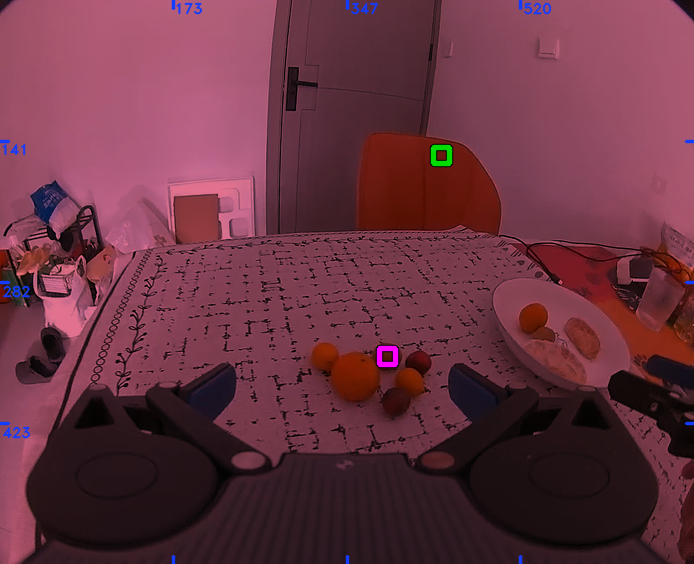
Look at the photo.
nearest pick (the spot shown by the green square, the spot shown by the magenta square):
spot shown by the magenta square
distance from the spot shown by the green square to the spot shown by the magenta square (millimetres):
754
